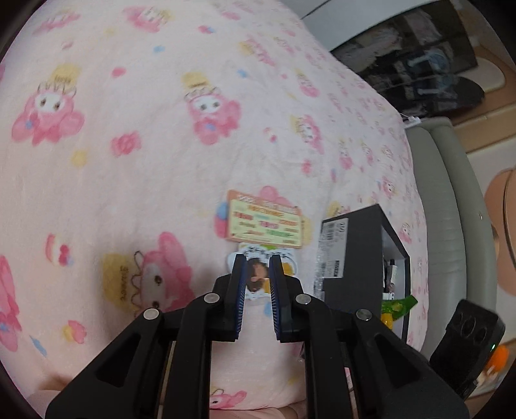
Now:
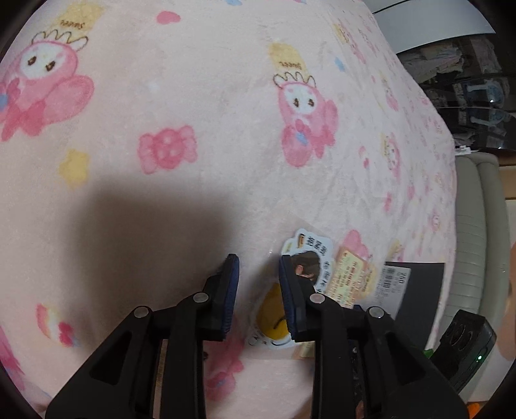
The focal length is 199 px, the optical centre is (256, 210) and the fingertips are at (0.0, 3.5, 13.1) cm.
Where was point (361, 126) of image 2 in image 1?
[265, 113]
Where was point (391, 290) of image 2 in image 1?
[334, 241]
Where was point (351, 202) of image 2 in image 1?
[260, 166]
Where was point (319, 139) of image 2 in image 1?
[224, 126]
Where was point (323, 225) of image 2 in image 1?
[236, 181]
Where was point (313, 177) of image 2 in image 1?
[223, 149]
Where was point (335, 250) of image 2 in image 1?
[251, 200]
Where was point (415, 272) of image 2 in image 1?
[352, 219]
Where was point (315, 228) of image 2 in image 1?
[230, 183]
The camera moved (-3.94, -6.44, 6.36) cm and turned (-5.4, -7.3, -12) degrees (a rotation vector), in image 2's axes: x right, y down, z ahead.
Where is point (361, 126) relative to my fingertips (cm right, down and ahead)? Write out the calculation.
Same point in image 1: (265, 113)
Lens distortion: too large to triangulate
Estimated depth ≈ 18.9 cm
Right of the camera ≈ 11.9 cm
Down from the camera ≈ -9.5 cm
Offset = (right, down, depth) - fingertips = (11.9, -9.5, 18.9) - (0.0, 3.5, 13.1) = (11.9, -13.0, 5.8) cm
Is that point where the fingertips would close? no
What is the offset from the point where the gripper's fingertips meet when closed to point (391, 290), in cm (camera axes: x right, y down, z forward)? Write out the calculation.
Same point in image 1: (334, 241)
Lens distortion: too large to triangulate
Estimated depth ≈ 21.7 cm
Right of the camera ≈ 19.1 cm
Down from the camera ≈ 11.5 cm
Offset = (right, down, depth) - fingertips = (19.1, 11.5, 21.7) - (0.0, 3.5, 13.1) = (19.1, 8.0, 8.6) cm
Is that point where the fingertips would close? no
